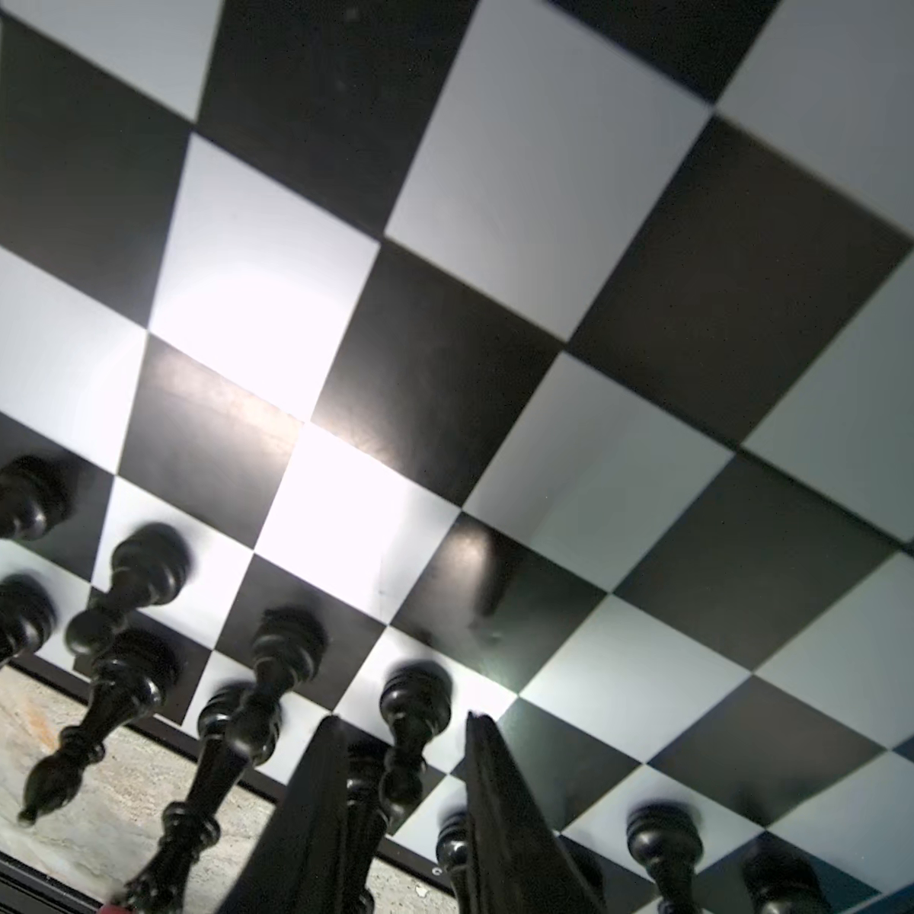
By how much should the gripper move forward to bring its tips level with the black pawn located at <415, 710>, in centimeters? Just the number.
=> 1.2
